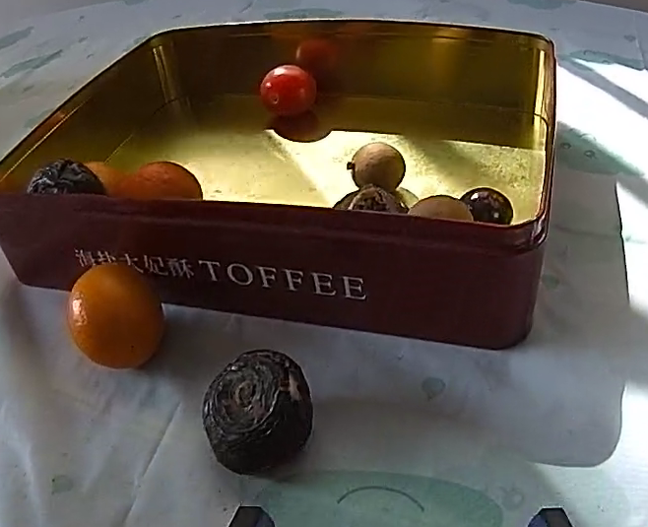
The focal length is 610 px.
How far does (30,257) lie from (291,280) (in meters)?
0.127

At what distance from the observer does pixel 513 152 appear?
29.0 cm

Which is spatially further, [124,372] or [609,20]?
[609,20]

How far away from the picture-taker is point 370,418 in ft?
0.604

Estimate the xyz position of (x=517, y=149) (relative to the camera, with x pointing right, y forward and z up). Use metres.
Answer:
(0.095, 0.291, 0.060)

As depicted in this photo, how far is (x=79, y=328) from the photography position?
0.199 metres

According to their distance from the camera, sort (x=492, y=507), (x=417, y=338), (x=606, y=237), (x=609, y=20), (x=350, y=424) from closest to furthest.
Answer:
(x=492, y=507) → (x=350, y=424) → (x=417, y=338) → (x=606, y=237) → (x=609, y=20)

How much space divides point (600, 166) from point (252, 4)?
0.376 metres

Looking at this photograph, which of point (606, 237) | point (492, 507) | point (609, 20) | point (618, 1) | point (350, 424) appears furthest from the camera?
point (618, 1)

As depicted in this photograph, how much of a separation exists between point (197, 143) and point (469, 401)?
220mm

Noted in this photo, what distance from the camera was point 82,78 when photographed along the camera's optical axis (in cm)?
46.1

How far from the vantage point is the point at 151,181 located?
234 millimetres

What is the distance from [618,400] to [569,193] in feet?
0.386

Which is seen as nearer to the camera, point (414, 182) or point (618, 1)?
point (414, 182)

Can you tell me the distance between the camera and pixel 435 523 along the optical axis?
15.4 cm

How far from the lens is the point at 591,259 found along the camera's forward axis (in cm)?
22.7

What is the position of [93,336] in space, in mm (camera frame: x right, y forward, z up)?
(-80, 197, -22)

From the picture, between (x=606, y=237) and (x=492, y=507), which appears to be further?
(x=606, y=237)

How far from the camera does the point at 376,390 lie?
7.57 inches

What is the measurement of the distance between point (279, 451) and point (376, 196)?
0.334ft

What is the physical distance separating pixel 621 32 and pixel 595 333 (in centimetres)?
33.9

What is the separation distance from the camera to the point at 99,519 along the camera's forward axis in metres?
0.167

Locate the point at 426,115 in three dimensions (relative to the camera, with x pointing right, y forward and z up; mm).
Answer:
(55, 324, 82)
